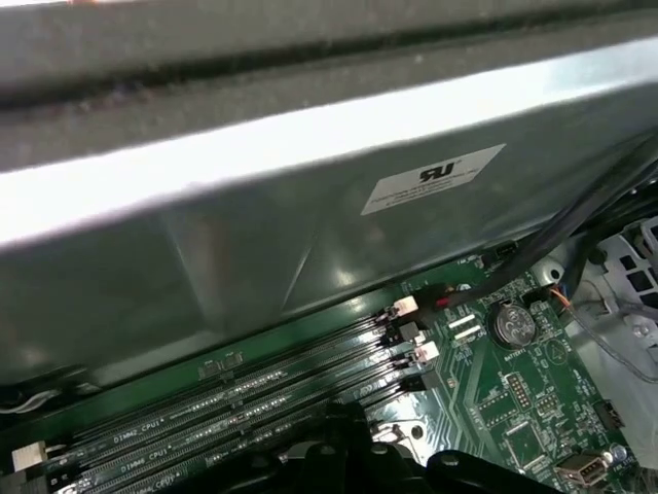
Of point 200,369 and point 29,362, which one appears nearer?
point 29,362

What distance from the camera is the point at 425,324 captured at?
0.170 m

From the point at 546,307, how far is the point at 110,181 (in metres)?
0.222

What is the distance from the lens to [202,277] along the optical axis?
3.72 inches

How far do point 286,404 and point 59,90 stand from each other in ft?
0.504

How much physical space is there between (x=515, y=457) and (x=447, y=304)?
3.02 inches

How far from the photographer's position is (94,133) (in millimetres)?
30

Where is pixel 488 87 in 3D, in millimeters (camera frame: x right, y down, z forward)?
(16, -17, 41)

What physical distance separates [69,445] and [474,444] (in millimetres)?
161

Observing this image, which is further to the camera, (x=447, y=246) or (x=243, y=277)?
(x=447, y=246)

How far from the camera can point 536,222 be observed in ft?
0.682

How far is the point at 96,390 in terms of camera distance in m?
0.153

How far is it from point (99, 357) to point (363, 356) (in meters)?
0.101

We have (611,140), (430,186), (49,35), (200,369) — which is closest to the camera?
(49,35)

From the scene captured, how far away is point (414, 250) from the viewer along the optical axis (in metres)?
0.154

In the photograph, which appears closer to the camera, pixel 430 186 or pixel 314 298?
pixel 430 186

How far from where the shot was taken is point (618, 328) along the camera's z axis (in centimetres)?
22.7

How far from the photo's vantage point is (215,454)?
15.4 cm

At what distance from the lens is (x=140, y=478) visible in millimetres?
146

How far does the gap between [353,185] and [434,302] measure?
0.362ft

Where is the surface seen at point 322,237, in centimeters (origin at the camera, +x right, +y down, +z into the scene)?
(-0.2, -0.4, 9.8)

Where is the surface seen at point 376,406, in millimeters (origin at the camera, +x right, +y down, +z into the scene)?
(20, 65, 172)

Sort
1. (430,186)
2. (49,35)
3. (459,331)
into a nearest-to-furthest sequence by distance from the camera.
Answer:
(49,35) → (430,186) → (459,331)
